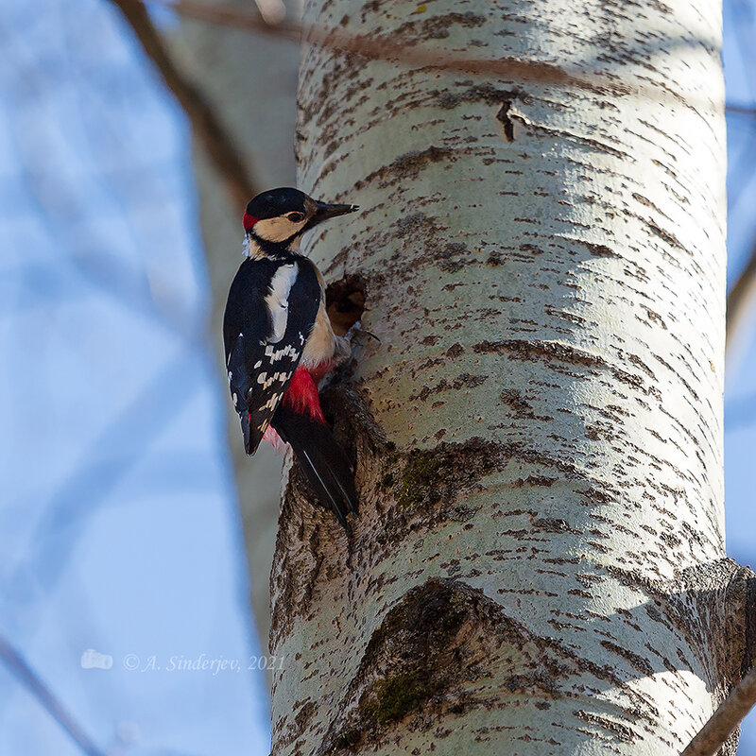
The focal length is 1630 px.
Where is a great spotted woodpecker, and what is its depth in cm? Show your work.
Location: (285, 341)
Opposite edges: (266, 194), (345, 525)
Apparent size = √((345 - 266)² + (525 - 194)²) = 340 px
Real size ≈ 19.5 cm
Distance = focal length × real size / apparent size = 1630 × 19.5 / 340 = 93.5 cm
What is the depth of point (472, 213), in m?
0.78
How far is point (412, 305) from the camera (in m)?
0.77
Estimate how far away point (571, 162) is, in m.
0.78
